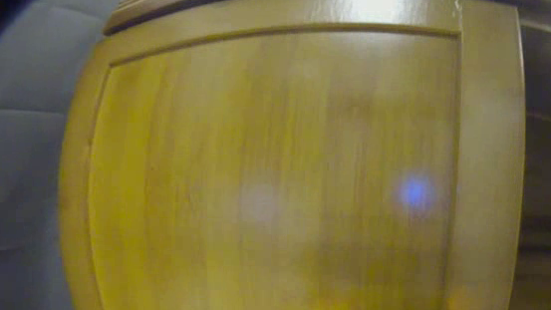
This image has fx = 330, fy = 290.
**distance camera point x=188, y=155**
Maybe 14.8 cm.

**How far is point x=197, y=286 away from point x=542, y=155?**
Straight line: 56.6 cm.

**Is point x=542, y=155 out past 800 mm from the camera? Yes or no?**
no

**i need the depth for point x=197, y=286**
It's about 14.1 cm away.

